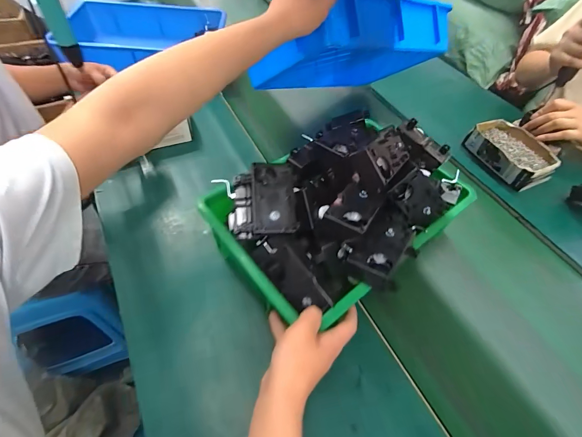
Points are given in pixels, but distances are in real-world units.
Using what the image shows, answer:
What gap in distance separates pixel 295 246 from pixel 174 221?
0.897ft

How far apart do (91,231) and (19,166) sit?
498mm

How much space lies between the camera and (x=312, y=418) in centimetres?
43.2

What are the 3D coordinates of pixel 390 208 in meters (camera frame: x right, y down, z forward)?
(0.150, -0.015, 0.482)

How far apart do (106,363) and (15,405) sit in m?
0.909

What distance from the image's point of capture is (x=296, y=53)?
0.530m

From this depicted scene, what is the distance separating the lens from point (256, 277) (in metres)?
0.425

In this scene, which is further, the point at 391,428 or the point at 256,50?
the point at 256,50

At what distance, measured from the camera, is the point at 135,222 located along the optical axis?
23.16 inches

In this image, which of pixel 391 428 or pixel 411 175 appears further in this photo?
pixel 411 175

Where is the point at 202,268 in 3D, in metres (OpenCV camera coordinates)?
(-0.154, 0.088, 0.556)

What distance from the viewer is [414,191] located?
510 millimetres

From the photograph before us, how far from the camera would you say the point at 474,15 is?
1.520m

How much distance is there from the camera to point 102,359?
0.989m

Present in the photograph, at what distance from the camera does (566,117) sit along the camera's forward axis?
2.356 feet

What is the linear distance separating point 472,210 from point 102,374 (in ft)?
3.777

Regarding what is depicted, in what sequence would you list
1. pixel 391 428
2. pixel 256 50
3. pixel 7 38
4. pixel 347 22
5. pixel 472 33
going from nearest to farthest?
pixel 391 428
pixel 256 50
pixel 347 22
pixel 7 38
pixel 472 33

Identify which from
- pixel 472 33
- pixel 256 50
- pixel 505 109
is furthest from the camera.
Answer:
pixel 472 33

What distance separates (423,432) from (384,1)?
0.670m

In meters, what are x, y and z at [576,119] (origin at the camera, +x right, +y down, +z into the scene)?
(0.636, -0.221, 0.711)

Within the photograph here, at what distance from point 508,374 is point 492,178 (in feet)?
1.423

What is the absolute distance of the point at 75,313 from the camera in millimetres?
814
